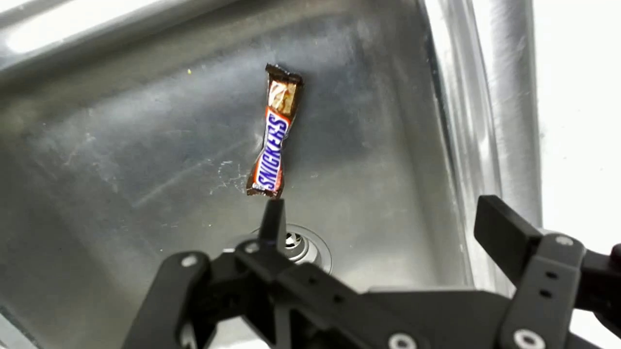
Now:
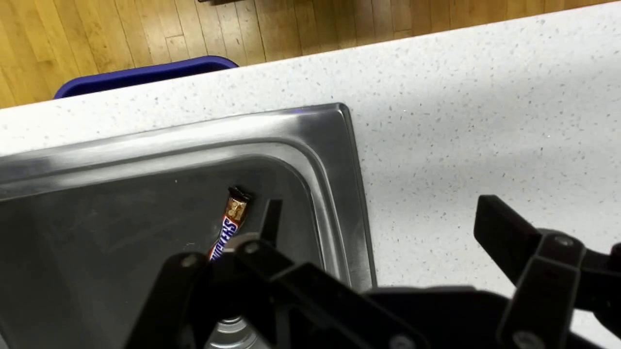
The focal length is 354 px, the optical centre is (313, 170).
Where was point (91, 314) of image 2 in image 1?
[122, 271]
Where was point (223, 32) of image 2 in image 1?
out of view
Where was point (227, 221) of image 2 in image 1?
[272, 117]
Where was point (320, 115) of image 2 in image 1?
out of view
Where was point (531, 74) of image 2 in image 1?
out of view
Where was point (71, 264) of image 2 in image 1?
[79, 211]
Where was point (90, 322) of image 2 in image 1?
[123, 280]
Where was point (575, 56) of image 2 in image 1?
out of view
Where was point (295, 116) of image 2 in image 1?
out of view
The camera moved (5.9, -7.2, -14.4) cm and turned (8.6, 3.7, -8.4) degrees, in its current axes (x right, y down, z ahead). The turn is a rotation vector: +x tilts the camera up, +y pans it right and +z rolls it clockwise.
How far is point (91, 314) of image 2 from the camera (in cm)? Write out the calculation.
In image 1: (122, 271)
Lens distortion: small
Without the rotation = (122, 271) rotated by (-8.6, -3.7, 8.4) degrees = (62, 302)
Disparity in x = 62 - 91 = -29 px
Pixels from centre = 62 - 313 = -251 px
Depth = (focal length * move right - pixels from centre * move ahead) / disparity = (354 * 5.9 - (-251) * (-14.4)) / (-29) = (2088.6 - 3614.4) / (-29) = -1525.8 / (-29) = 52.6 cm
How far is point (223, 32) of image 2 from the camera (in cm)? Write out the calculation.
In image 1: out of view, so can't triangulate
Depth ~ 109.7 cm
